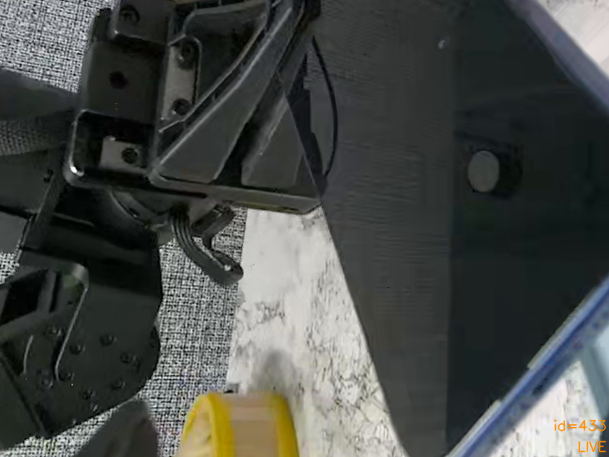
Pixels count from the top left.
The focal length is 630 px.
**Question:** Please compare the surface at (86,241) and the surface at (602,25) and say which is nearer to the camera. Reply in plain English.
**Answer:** The closer one is the surface at (602,25).

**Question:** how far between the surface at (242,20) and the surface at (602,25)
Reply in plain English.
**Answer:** It comes to 0.158 m.

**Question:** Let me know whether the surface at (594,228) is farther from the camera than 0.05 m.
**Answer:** Yes

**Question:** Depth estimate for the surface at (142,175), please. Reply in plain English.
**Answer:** 0.239 m.

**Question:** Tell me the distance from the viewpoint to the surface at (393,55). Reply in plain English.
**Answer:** 0.132 m.

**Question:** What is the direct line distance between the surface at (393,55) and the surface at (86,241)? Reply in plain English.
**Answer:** Just about 0.233 m.

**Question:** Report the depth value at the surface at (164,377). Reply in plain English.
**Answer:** 0.811 m from the camera.

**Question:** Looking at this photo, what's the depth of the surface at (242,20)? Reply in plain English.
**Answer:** The depth is 0.214 m.

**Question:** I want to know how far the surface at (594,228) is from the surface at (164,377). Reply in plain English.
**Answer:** Somewhere around 0.769 m.

